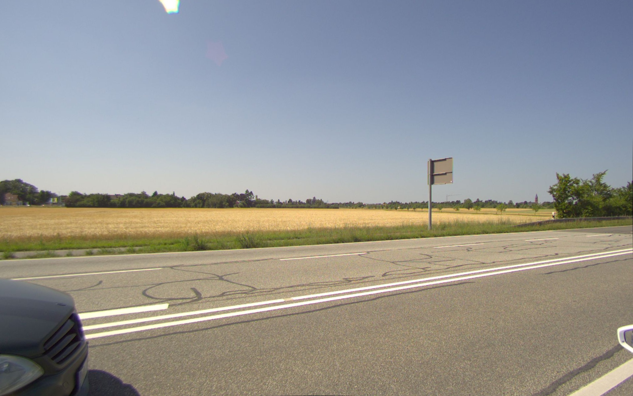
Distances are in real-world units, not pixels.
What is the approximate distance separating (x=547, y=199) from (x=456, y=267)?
38243mm

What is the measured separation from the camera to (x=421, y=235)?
16.5 m

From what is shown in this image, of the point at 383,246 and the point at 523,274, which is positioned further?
the point at 383,246

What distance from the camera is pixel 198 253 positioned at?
10.1 metres

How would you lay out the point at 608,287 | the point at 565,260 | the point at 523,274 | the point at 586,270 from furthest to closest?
the point at 565,260
the point at 586,270
the point at 523,274
the point at 608,287

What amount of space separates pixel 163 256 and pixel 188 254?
679mm

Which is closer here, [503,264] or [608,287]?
[608,287]

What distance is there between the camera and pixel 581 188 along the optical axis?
43.0 metres

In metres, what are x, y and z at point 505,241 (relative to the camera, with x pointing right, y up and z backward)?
(7.56, -1.58, -13.12)

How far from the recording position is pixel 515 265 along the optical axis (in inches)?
298

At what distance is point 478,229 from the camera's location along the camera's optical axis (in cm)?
1966

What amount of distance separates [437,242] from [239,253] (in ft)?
25.1

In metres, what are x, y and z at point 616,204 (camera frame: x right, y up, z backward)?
(41.35, -0.52, -45.20)

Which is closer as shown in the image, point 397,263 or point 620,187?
point 397,263

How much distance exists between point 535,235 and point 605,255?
7031mm

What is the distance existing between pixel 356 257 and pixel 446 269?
2643mm

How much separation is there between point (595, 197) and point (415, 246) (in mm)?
37838

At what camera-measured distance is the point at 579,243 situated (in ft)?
40.1

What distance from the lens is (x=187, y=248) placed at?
11846 millimetres

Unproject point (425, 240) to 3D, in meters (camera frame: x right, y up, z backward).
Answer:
(4.50, -1.64, -13.72)

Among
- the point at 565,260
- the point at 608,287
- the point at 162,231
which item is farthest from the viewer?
the point at 162,231

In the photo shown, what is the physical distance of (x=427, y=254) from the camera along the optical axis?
9230 mm

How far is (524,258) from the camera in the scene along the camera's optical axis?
844 centimetres
